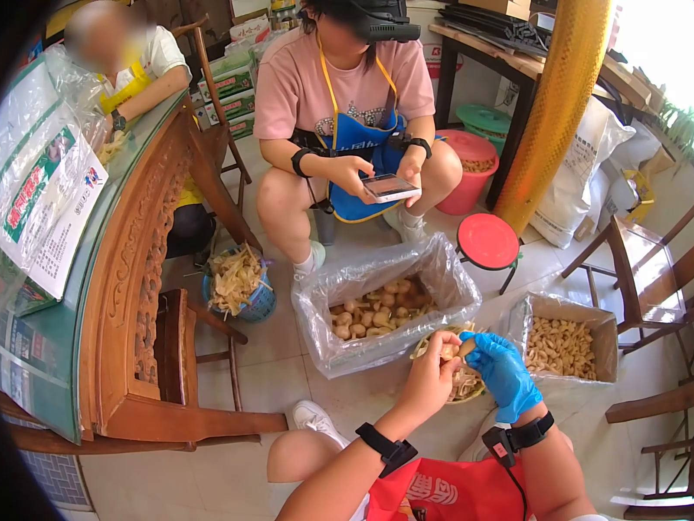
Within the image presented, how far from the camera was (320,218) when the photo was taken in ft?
3.420

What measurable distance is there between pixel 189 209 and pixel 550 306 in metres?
1.126

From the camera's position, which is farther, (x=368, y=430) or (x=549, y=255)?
(x=549, y=255)

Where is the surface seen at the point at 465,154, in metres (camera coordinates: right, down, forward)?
(0.458, -0.421, 0.914)

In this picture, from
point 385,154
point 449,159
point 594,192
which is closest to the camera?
point 449,159

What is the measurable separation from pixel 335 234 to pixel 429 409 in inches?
33.90

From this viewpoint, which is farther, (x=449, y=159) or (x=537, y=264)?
(x=537, y=264)

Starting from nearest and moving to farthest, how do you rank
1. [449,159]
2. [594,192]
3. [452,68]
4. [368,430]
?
[368,430], [449,159], [594,192], [452,68]

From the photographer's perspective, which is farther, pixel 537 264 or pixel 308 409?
pixel 537 264

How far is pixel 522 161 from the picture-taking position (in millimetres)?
681

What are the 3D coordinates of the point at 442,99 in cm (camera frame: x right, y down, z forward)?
(48.9, -86.7, 116.9)

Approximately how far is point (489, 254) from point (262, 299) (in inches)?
29.69

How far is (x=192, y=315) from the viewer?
629 mm

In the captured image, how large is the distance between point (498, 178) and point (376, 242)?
0.610 meters

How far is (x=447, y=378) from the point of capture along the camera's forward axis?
0.316 meters

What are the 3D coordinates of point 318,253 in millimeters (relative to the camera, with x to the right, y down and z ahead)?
(-102, -27, 965)

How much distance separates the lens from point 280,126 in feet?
1.897

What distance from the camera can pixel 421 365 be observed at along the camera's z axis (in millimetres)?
318

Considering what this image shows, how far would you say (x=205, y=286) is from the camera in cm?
82.6

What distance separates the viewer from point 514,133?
2.407ft

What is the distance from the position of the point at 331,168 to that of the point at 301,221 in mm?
222

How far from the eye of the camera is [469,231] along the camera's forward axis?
31.39 inches

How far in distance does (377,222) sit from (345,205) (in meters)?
0.312
